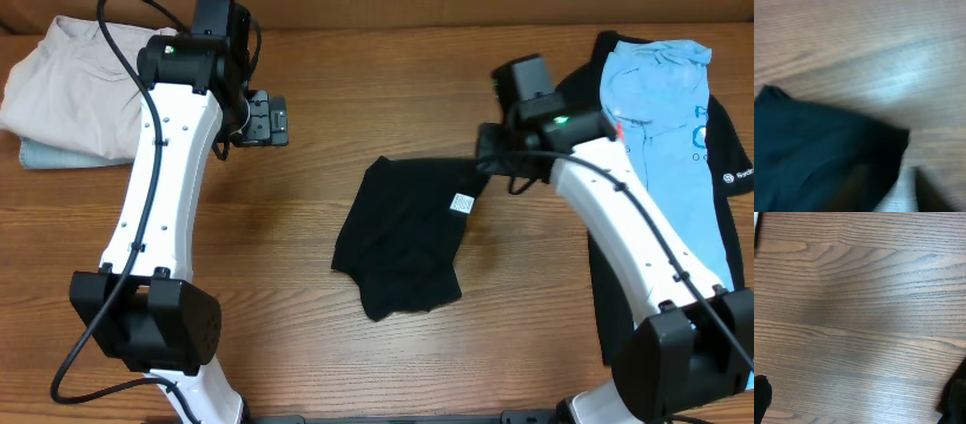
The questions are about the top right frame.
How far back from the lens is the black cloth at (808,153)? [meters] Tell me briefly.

The range from the camera to the black cloth at (808,153) is 0.264 meters.

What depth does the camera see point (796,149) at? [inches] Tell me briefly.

Point (796,149) sits 10.5 inches from the camera.

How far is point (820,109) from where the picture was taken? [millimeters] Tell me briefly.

The depth of point (820,109) is 263 millimeters.

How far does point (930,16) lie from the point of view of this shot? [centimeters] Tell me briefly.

Looking through the camera, point (930,16) is about 23.3 centimeters away.

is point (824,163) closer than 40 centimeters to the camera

Yep.

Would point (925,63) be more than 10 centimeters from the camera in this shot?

Yep.

